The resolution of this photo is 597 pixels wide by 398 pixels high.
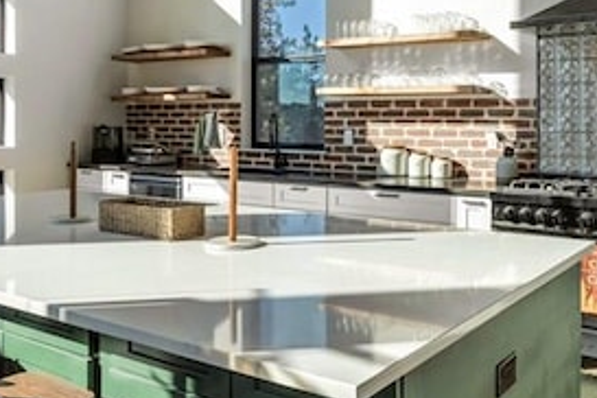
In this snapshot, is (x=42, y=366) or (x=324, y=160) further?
(x=324, y=160)

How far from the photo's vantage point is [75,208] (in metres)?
3.01

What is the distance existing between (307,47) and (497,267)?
382 centimetres

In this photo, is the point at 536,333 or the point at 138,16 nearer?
the point at 536,333

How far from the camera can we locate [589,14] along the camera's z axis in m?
3.70

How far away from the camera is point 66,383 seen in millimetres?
1942

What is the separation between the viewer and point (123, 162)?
20.0 ft

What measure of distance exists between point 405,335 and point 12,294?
96cm

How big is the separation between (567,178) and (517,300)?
8.88 feet

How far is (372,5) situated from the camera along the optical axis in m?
4.93

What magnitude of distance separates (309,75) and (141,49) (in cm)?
152

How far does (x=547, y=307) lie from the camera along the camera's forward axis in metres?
2.06

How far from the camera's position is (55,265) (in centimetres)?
209

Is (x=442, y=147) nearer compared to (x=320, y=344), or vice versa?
(x=320, y=344)

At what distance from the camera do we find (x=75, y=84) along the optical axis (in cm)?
621

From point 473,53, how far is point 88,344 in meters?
3.39

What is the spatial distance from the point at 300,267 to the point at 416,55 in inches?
124

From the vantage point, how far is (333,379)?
46.7 inches

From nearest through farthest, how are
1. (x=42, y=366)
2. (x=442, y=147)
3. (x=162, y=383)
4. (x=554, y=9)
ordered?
1. (x=162, y=383)
2. (x=42, y=366)
3. (x=554, y=9)
4. (x=442, y=147)

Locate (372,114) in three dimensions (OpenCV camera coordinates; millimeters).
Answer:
(530, -597, 5045)

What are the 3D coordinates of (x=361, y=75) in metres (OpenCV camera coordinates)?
(0.46, -0.88, 5.06)

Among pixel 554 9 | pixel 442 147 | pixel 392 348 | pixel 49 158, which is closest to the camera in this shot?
pixel 392 348

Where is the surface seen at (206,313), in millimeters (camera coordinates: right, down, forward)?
(-188, 236, 1575)
